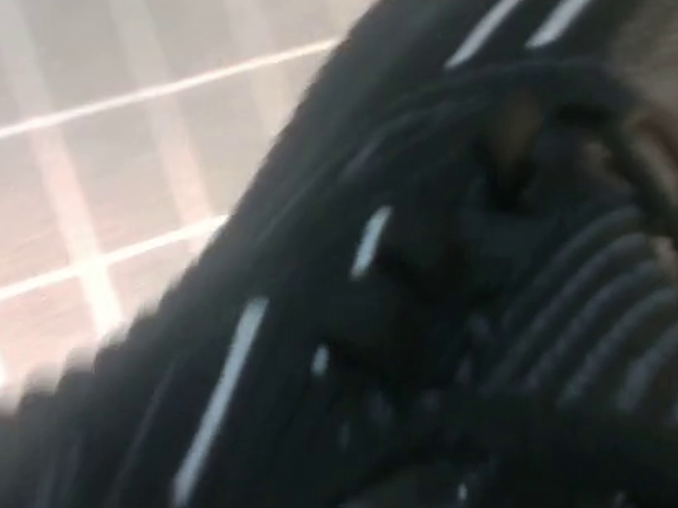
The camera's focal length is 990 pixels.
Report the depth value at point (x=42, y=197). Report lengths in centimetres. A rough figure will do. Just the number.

32

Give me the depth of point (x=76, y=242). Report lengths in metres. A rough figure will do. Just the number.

0.33

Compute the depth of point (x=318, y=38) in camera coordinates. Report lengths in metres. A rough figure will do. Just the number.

0.37

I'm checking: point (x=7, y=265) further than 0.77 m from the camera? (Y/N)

N

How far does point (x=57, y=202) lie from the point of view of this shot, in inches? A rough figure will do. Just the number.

13

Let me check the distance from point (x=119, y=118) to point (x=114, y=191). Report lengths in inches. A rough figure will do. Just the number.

1

